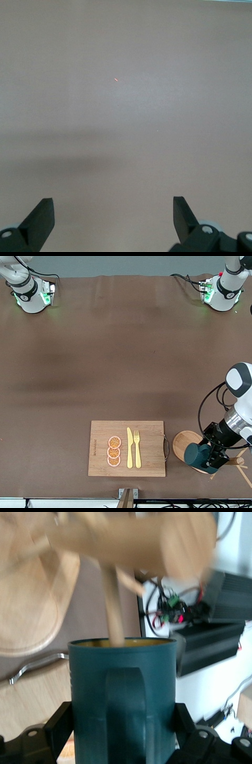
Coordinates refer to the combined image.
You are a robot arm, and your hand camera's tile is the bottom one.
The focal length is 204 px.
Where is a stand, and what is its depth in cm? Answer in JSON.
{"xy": [114, 601], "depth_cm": 11.9}
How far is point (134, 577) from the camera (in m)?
0.395
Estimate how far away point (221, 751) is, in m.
0.103
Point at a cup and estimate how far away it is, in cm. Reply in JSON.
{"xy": [123, 691], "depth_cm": 9.6}
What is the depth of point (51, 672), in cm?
36.0
